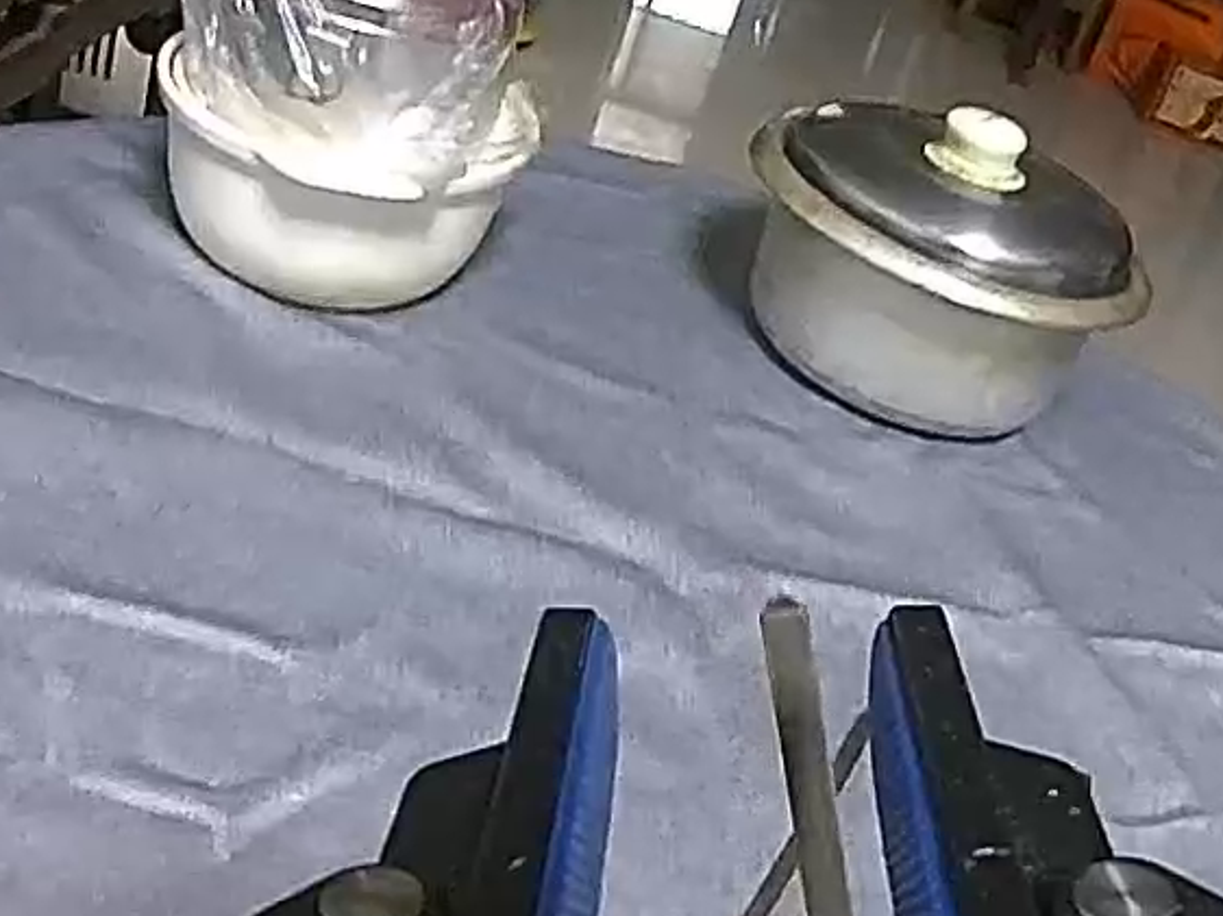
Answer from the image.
**Tell me the distance from the camera to the grey cloth. Round it.**
15 in

**I need the width of the pot at (x=943, y=270). Round it.**
8 in

**How far is the pot at (x=943, y=270) from where the picture was taken? Round it.**
24 in

**What distance is the white bowl at (x=338, y=251) from the camera at? Round it.**
22 in

